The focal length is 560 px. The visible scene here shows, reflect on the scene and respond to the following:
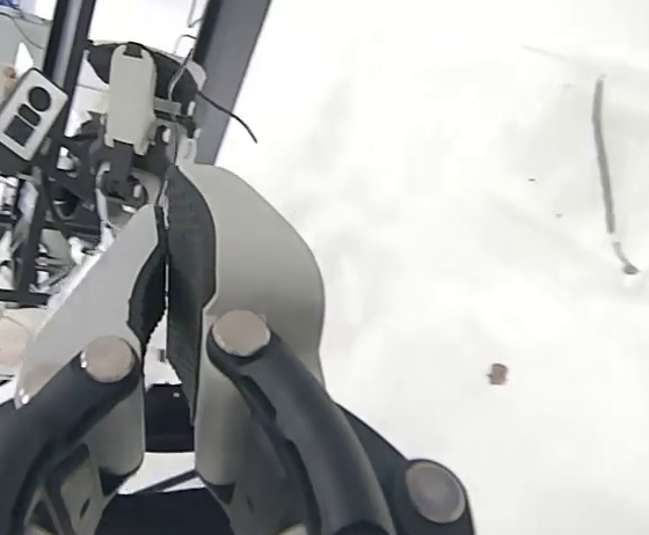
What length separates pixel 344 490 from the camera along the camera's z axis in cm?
7.0

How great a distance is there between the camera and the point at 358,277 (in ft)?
1.458

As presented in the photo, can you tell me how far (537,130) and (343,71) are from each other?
0.610 ft

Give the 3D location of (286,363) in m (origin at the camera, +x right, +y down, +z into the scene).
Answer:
(-0.006, 0.013, 0.080)

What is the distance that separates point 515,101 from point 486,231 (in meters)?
0.078

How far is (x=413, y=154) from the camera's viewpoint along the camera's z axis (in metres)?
0.406

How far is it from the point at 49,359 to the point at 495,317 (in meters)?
0.303

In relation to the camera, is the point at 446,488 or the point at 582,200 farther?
the point at 582,200

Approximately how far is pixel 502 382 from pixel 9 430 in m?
0.312

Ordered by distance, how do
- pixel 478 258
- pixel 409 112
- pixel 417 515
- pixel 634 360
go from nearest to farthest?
pixel 417 515, pixel 634 360, pixel 478 258, pixel 409 112

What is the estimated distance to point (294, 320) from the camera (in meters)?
0.092

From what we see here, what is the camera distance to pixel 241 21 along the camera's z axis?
3.242 feet

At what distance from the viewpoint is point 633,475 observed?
294 millimetres

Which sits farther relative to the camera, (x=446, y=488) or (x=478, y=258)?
(x=478, y=258)

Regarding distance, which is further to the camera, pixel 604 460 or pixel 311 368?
pixel 604 460

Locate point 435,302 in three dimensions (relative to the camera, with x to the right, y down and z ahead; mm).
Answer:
(67, 23, 389)

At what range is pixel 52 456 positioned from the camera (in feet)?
0.235

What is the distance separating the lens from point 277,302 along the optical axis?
9.2cm

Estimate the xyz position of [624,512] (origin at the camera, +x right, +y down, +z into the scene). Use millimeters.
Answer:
(129, 107, 296)

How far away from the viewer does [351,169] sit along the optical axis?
1.497ft

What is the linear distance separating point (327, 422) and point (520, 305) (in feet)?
0.936

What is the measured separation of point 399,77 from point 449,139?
0.235 feet

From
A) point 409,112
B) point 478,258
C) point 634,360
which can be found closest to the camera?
point 634,360
